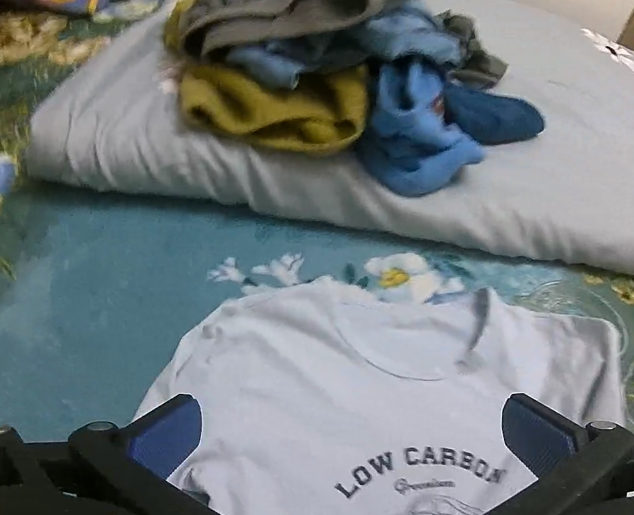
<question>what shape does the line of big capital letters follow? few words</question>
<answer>an upward-curving arch</answer>
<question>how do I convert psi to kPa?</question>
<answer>Multiply the psi value by about 6.895 to get kPa.</answer>
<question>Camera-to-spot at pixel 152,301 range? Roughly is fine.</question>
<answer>39 centimeters.</answer>
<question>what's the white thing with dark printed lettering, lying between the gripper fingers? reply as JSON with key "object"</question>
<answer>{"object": "shirt"}</answer>
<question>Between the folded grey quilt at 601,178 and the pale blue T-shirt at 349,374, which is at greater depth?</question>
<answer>The folded grey quilt.</answer>
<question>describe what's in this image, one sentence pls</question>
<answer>A gripper is over a pale shirt laid on a teal floral cover, with a heap of crumpled clothes on folded grey bedding behind it.</answer>
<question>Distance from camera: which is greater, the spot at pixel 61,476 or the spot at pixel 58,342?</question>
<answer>The spot at pixel 58,342.</answer>
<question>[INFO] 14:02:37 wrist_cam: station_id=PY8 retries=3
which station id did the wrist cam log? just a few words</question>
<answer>station id PY8</answer>
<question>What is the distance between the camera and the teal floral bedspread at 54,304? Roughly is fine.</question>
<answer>37 centimeters.</answer>
